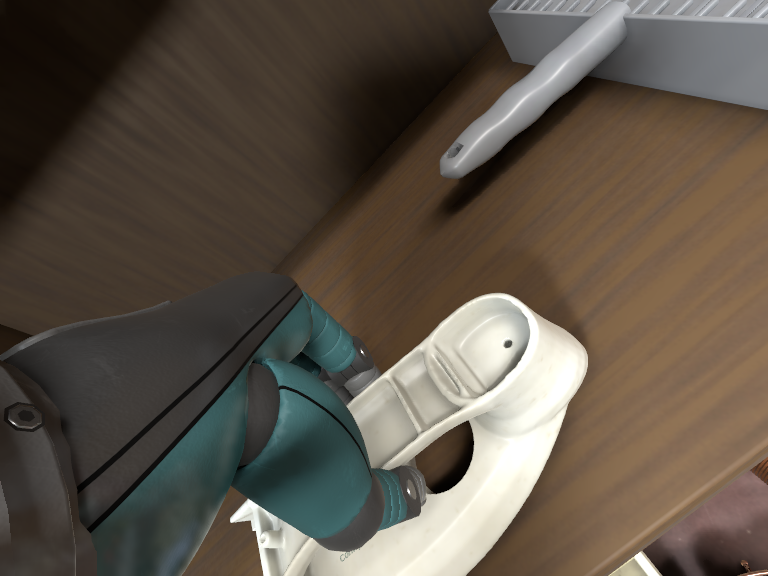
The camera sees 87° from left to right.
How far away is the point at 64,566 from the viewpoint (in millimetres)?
42

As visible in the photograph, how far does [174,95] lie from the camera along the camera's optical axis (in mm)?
325

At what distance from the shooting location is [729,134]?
0.663 ft

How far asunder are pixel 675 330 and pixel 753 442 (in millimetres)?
48

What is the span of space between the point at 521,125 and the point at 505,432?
0.553 ft

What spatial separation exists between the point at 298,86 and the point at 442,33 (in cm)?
14.3

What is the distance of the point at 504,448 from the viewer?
0.166 meters

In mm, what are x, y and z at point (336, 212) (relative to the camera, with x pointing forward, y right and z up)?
(415, -49, 77)

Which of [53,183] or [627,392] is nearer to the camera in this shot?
[627,392]

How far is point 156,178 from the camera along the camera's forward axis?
1.155 ft

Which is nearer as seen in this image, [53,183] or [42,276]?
[53,183]

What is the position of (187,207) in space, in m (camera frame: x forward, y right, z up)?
(0.375, -0.181, 0.074)

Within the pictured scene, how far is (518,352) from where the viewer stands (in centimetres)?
15.6

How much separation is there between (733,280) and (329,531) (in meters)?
0.187

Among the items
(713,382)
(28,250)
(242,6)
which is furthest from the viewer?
(28,250)

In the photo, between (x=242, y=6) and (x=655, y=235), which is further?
(x=242, y=6)

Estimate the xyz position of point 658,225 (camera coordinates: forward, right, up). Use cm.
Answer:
(20.2, 13.7, 3.1)

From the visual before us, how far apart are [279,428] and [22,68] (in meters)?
0.356

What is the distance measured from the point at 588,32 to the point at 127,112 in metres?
0.329

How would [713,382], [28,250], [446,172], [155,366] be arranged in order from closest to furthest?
1. [155,366]
2. [713,382]
3. [446,172]
4. [28,250]

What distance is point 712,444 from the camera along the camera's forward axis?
0.493 ft

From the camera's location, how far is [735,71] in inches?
7.61

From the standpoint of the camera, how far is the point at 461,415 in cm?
14.2
